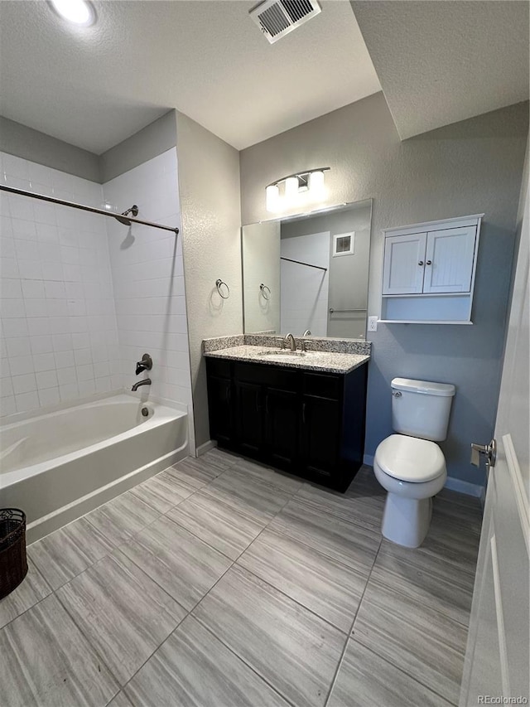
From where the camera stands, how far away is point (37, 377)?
2301 millimetres

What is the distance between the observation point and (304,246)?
92.4 inches

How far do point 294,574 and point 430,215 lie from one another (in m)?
2.20

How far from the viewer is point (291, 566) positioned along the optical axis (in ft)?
4.56

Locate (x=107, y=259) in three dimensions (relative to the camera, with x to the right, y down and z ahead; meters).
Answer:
(-1.54, -0.92, 2.70)

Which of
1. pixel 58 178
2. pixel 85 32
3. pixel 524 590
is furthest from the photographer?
pixel 58 178

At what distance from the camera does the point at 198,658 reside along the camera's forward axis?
103cm

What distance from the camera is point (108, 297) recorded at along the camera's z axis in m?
2.72

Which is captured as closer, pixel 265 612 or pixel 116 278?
pixel 265 612

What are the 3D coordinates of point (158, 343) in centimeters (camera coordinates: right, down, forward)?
(-94, -9, 245)

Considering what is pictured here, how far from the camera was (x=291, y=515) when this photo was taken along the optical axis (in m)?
1.73

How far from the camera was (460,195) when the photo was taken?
1677mm

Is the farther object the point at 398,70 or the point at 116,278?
the point at 116,278

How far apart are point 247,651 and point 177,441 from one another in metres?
1.50

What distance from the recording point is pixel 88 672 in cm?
99

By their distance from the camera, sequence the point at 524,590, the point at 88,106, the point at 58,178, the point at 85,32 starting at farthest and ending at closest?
the point at 58,178 → the point at 88,106 → the point at 85,32 → the point at 524,590

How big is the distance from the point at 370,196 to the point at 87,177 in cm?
247

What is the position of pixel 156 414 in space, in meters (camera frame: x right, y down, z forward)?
(-0.92, 0.52, 2.36)

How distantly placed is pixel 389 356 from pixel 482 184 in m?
1.14

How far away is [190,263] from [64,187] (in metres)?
1.36

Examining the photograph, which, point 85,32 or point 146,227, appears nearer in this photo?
point 85,32

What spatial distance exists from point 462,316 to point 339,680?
73.4 inches

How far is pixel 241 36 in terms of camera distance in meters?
1.45
